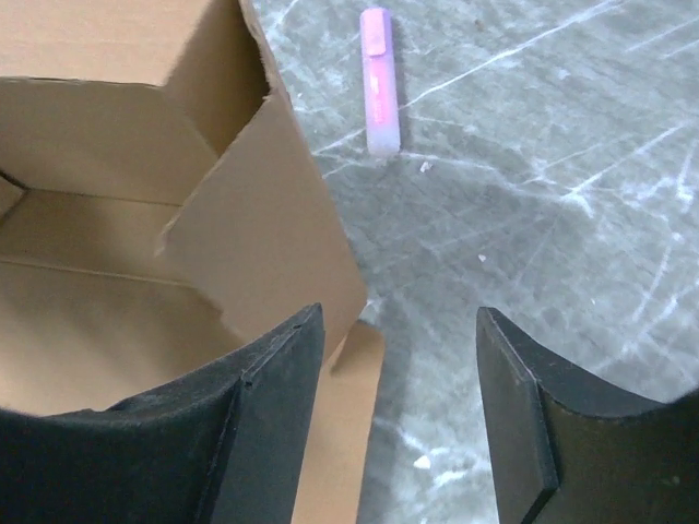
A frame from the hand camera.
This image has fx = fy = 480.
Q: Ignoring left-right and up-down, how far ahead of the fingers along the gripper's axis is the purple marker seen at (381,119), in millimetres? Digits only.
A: 209
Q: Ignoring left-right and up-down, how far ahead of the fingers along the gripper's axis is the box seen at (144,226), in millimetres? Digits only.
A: 158
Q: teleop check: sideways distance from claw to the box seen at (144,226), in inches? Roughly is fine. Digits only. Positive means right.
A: -8
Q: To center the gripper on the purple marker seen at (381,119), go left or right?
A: left
